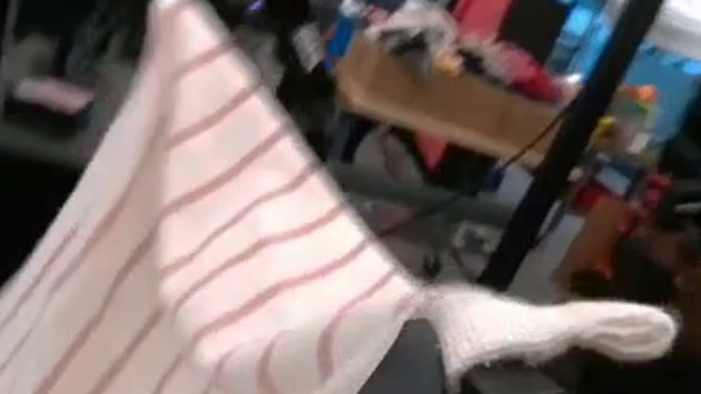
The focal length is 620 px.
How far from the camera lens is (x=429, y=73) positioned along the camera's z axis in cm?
246.8

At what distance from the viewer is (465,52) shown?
8.689 ft

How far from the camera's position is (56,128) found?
1110mm

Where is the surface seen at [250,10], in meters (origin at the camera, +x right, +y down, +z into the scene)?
(-0.068, -0.128, 0.445)

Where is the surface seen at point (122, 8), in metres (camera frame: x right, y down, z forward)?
(-0.156, -0.129, 0.446)

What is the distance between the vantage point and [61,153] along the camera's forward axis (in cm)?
106.4

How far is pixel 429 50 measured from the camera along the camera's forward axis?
2450 mm

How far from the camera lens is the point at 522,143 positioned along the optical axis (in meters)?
2.636

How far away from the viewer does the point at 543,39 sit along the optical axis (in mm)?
3070

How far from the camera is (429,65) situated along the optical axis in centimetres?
245.5

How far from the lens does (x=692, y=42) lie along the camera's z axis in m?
3.917

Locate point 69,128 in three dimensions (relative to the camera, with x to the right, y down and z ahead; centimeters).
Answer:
(-48.6, -11.6, 111.4)
